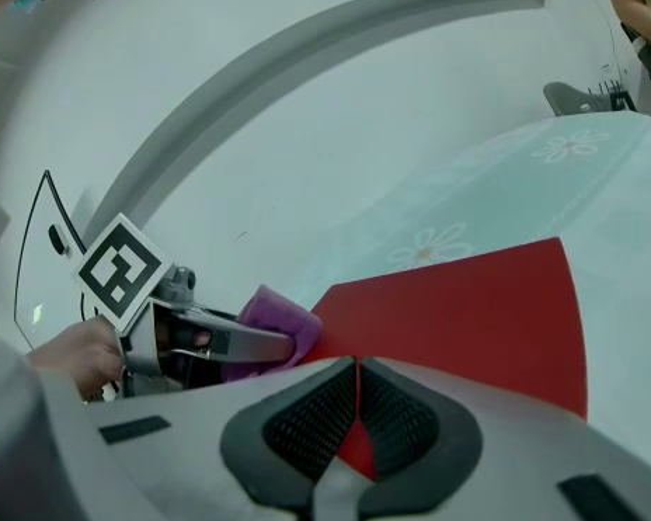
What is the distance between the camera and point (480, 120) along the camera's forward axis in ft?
2.35

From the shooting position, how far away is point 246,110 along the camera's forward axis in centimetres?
69.1

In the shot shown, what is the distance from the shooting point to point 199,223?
32.21 inches

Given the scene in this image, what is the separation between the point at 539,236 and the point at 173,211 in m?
1.08

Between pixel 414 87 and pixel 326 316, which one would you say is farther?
pixel 414 87

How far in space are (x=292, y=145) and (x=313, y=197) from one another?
0.22 m

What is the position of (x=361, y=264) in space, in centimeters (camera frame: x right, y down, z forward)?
(7.3, 0.9, 43.3)

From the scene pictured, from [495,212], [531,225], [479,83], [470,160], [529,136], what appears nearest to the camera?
[531,225]

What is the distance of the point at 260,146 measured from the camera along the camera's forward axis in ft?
2.43

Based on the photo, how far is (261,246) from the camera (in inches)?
33.91

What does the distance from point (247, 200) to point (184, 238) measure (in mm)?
323

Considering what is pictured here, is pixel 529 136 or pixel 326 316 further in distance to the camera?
pixel 529 136

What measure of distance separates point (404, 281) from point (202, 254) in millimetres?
893

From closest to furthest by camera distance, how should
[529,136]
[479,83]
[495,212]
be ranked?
[495,212] < [529,136] < [479,83]

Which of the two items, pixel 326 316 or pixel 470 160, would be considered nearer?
pixel 326 316

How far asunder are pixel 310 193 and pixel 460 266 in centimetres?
72.4

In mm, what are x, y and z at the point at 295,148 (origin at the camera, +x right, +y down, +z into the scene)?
(-124, -422, 748)

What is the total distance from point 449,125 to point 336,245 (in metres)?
0.74

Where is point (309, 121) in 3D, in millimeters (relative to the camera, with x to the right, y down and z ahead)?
(-76, -524, 717)

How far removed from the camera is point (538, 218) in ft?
0.56

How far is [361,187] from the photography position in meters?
0.81

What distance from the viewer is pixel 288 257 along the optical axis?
882 mm

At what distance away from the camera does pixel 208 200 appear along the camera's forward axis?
2.593ft
